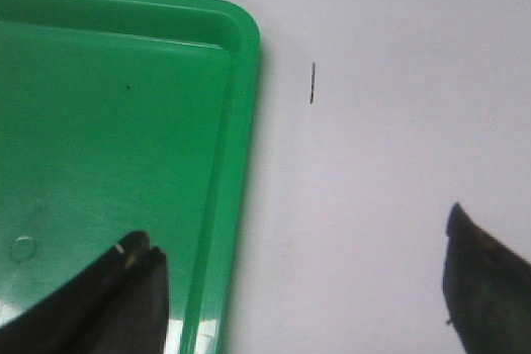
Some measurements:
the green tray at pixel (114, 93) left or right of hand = left
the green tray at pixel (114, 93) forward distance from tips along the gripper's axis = 25.1 centimetres
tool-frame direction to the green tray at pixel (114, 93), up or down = down
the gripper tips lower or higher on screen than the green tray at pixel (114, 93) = lower
